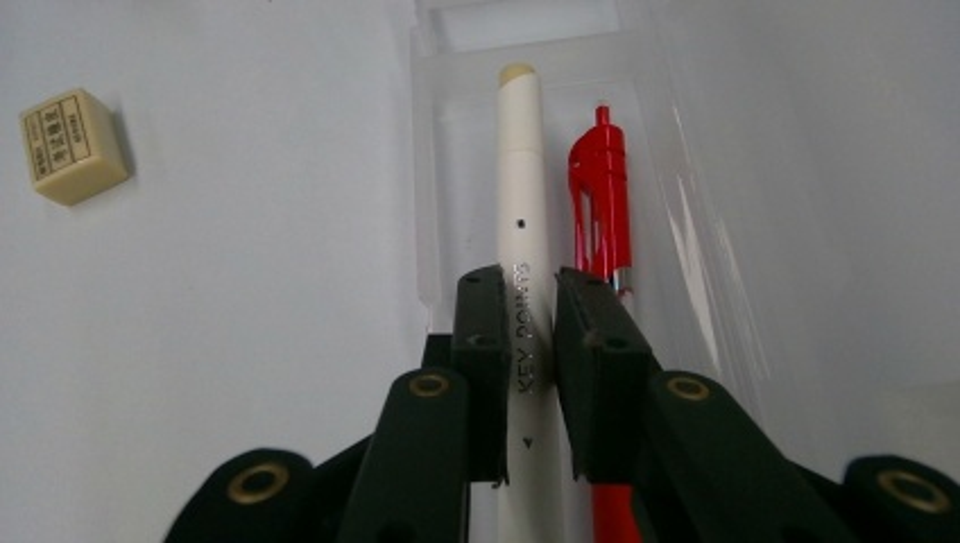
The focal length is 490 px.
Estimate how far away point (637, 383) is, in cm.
6.9
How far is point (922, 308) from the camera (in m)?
0.126
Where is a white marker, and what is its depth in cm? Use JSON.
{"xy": [521, 193], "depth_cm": 9.7}
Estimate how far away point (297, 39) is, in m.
0.179
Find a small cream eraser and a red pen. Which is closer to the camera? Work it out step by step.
Small cream eraser: at (71, 143), depth ≈ 15.5 cm
Red pen: at (598, 188), depth ≈ 13.4 cm
Depths: 13.4 < 15.5
Closer: red pen
